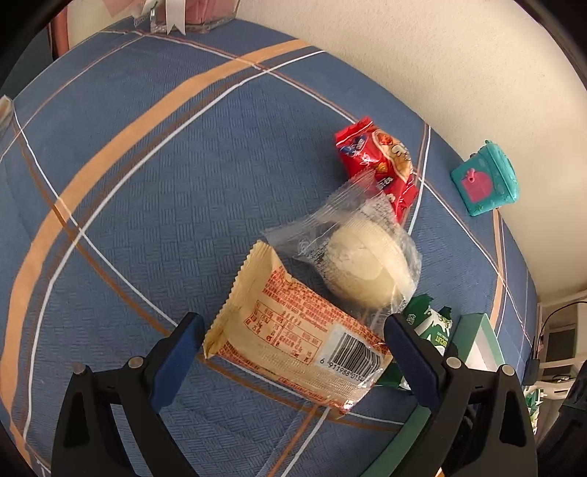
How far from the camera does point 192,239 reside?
4.84 inches

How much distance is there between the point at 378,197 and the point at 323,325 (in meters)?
0.079

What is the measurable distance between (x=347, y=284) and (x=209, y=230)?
0.084 m

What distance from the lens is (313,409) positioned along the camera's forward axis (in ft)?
0.391

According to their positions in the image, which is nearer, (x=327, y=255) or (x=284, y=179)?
(x=327, y=255)

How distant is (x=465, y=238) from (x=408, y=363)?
212 millimetres

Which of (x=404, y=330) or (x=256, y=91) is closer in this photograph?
(x=404, y=330)

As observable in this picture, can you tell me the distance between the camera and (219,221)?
0.131 meters

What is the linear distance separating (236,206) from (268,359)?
0.302ft

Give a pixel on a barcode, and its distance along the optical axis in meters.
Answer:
(353, 356), 0.095 meters

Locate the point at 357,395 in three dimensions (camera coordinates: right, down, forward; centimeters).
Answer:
(3.3, 7.4, 9.5)

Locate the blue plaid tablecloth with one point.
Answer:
[154, 176]

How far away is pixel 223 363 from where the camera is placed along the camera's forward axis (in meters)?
0.112

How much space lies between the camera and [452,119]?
0.260 metres

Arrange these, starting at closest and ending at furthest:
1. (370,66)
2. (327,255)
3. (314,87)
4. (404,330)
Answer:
(404,330) < (327,255) < (314,87) < (370,66)

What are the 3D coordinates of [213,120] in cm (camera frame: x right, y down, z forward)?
(-6.1, -10.2, 14.6)

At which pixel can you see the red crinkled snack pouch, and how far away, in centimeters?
(378, 165), 13.8 centimeters

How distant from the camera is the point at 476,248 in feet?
0.709

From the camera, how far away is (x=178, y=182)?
0.128 metres

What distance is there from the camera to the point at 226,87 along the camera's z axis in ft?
0.520

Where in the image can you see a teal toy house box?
(486, 182)
